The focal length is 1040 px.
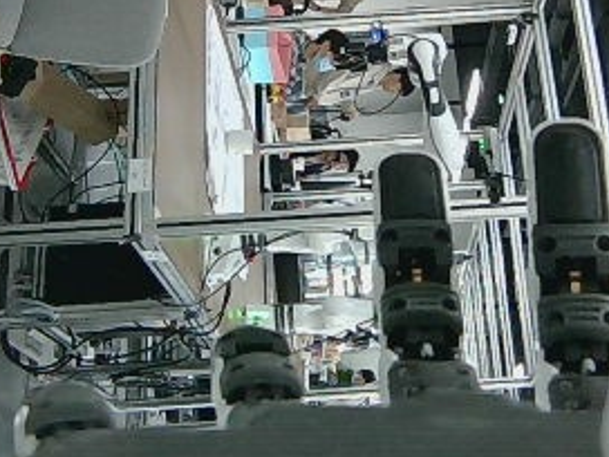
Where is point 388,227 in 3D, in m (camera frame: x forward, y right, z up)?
(0.234, 0.019, 0.000)

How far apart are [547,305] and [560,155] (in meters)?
0.03

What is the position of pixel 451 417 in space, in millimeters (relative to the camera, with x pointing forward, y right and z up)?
(116, 16, -21)

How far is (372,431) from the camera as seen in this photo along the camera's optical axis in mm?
114

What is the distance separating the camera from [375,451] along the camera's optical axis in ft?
0.35

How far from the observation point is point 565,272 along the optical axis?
0.702ft

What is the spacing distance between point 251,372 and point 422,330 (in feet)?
0.12

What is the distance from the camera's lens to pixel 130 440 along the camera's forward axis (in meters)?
0.11

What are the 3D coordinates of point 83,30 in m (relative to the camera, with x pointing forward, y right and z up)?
(1.746, -0.374, 0.336)

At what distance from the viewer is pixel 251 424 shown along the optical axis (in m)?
0.12

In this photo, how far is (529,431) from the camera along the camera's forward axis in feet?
0.37

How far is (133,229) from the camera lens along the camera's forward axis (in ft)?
7.31

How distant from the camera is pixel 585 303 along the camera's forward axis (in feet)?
0.69

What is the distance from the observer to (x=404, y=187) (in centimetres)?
23.8
